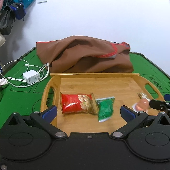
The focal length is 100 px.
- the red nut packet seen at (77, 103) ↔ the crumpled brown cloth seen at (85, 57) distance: 7.4 inches.
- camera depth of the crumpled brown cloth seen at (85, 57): 13.5 inches.
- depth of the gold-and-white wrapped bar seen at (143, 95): 10.9 inches.
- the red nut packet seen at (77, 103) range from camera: 8.5 inches.
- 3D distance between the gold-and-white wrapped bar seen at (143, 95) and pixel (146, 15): 32.2 inches.
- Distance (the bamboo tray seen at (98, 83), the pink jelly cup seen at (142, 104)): 6.6 inches.
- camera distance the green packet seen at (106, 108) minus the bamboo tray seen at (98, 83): -4.6 inches.
